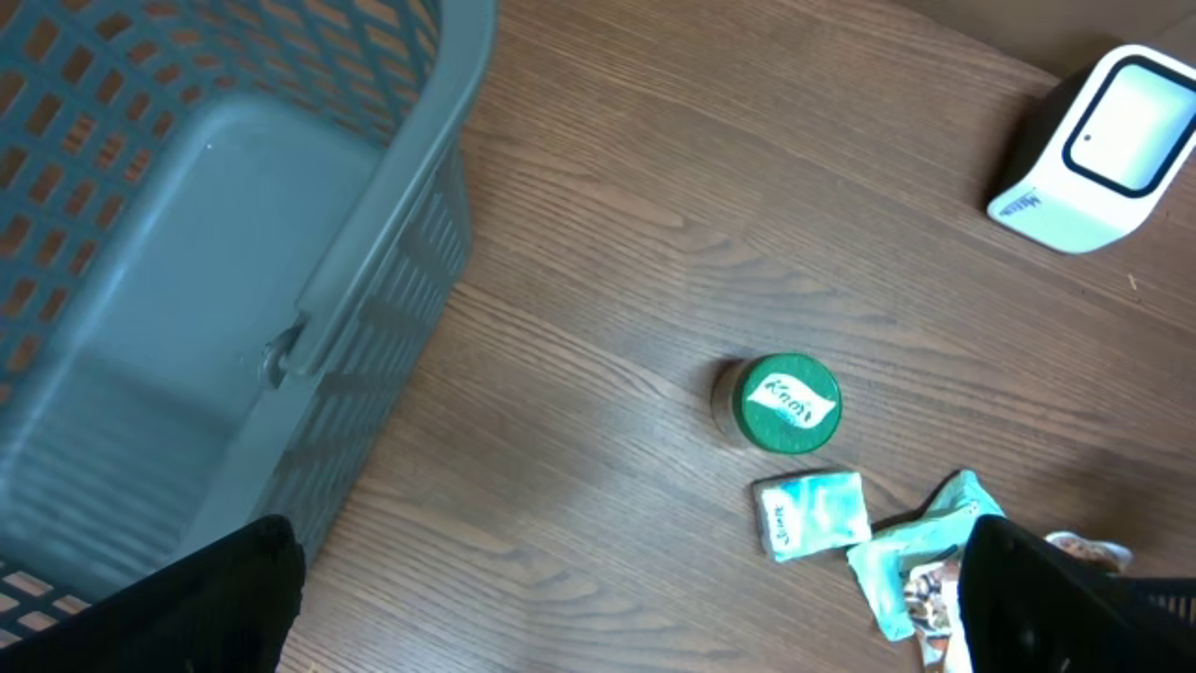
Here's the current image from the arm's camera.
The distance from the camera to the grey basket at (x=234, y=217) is 44.5 centimetres.
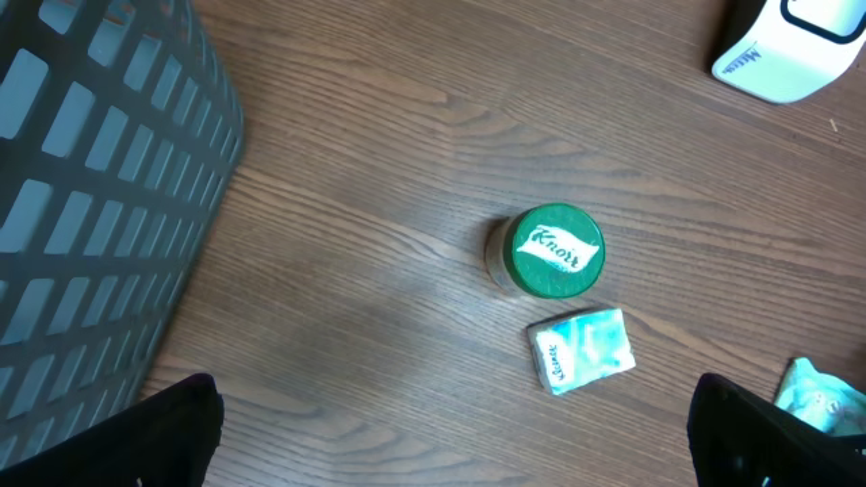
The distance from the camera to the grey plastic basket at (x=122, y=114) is 17.9 centimetres.
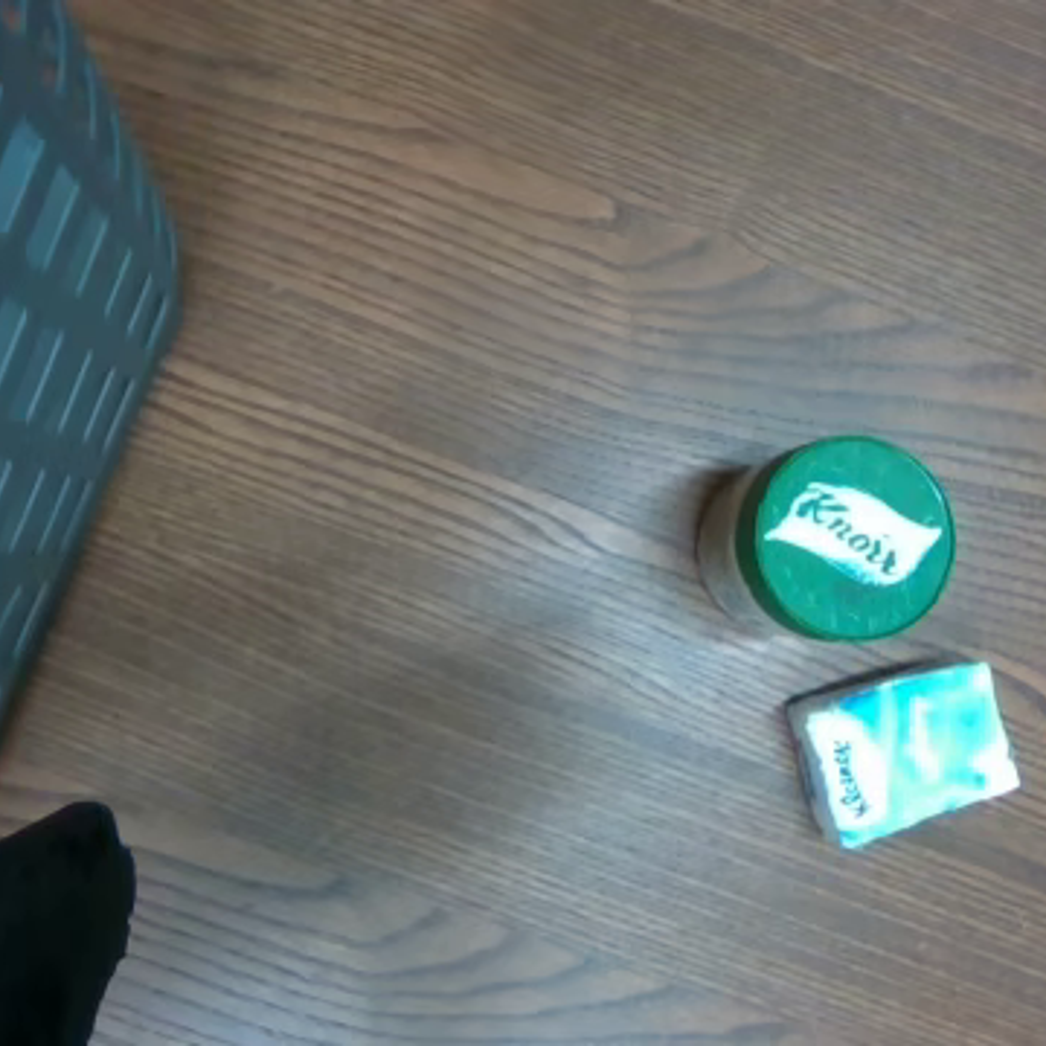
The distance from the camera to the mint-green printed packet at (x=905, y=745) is 35.0 centimetres.
